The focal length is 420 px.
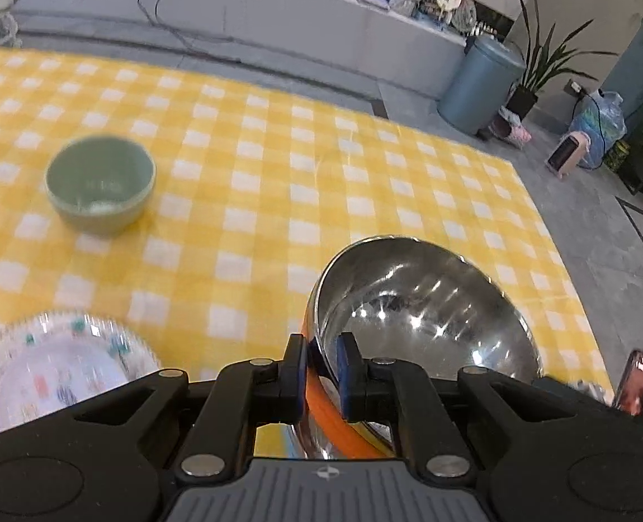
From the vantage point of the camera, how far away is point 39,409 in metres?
0.203

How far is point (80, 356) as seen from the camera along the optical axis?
0.234 m

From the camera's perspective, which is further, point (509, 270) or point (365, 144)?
point (365, 144)

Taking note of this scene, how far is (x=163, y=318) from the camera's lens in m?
0.288

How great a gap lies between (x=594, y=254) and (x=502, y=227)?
1.195 meters

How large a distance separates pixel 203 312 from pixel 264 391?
0.717ft

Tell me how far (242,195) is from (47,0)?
5.438 ft

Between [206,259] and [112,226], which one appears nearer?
[112,226]

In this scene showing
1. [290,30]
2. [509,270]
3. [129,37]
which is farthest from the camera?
[290,30]

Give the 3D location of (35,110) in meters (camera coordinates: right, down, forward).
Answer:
(-0.322, -0.165, 0.368)

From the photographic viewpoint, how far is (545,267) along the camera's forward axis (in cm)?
49.9

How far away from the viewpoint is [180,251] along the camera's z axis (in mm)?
329

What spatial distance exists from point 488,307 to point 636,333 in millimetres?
1439

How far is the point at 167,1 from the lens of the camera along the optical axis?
130.5cm

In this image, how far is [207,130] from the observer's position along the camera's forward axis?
0.435 metres

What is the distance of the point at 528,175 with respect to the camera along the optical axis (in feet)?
5.128

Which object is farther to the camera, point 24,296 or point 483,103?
point 483,103

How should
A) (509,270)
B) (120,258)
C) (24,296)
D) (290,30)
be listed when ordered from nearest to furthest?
(24,296)
(120,258)
(509,270)
(290,30)

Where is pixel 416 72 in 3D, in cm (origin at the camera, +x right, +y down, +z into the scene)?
(39.9, -78.5, 160.1)

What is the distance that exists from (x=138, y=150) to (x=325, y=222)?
0.616ft

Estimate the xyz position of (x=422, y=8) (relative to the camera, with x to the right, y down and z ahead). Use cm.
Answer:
(42.2, -105.6, 149.1)

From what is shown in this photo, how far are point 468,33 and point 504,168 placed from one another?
4.255 feet

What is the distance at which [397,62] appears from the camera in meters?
1.568
